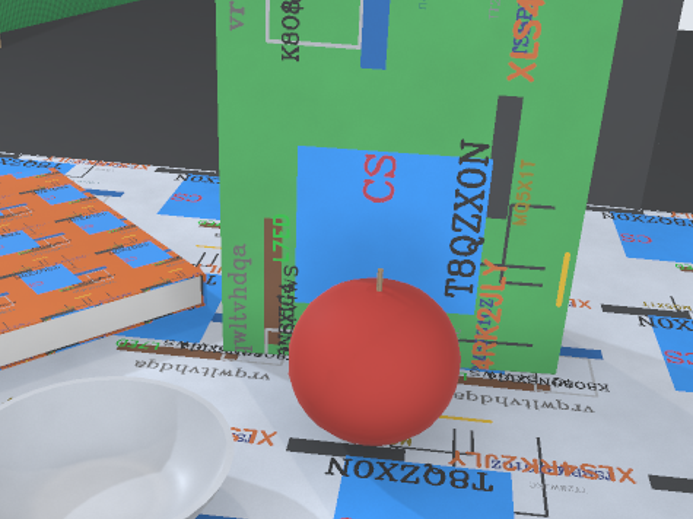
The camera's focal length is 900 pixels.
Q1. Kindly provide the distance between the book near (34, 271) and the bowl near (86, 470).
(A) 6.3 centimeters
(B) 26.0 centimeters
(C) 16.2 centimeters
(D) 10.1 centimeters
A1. C

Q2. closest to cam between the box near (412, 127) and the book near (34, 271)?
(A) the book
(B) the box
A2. B

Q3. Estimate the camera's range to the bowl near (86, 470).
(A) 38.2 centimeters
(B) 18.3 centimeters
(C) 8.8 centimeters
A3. A

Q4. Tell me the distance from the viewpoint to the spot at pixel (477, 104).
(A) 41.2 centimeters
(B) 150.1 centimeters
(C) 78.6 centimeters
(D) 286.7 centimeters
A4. A

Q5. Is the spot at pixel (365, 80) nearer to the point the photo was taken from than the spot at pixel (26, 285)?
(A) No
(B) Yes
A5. B

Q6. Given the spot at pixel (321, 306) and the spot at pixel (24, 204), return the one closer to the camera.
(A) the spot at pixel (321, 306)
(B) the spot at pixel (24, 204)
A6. A

